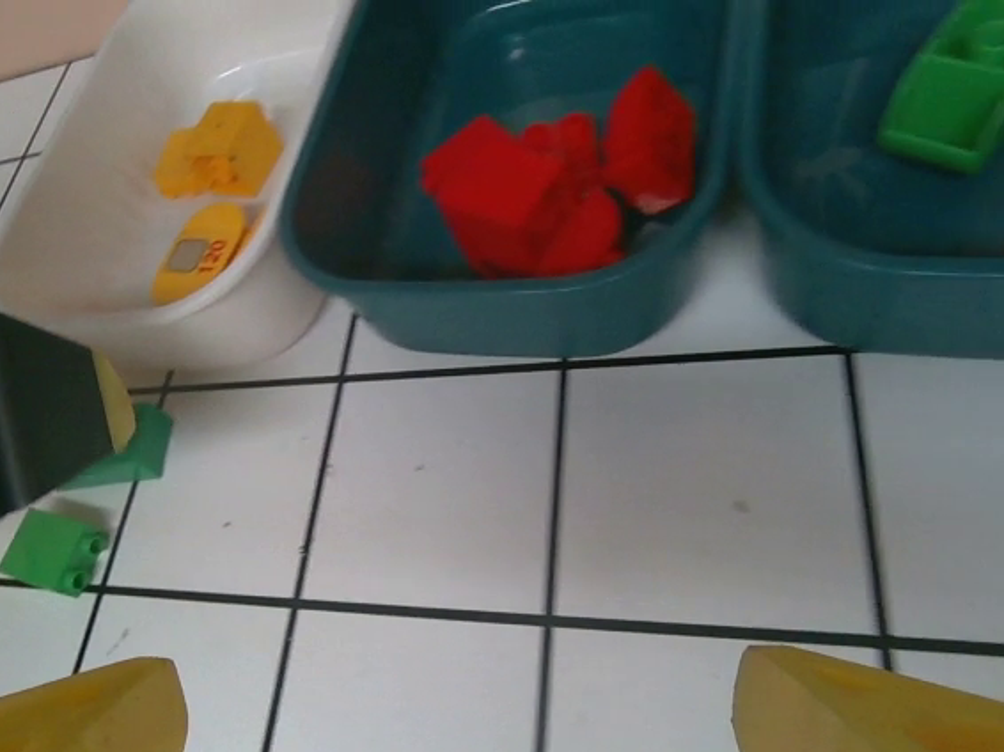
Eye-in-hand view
Calling sorted(objects, key=lambda o: o.y) on pixel coordinates with y pointing down, which is last, the red lego at (x=650, y=128) or the small green brick at (x=52, y=554)?
the small green brick

If the image were spun half a turn in its own plane, would the small green brick at (x=52, y=554) lie to the right or left of the red lego at (x=650, y=128)?
right

If you slide a card upward over the picture from the bottom, which of the small green brick at (x=52, y=554) or the red lego at (x=650, y=128) disappears sooner?
the small green brick

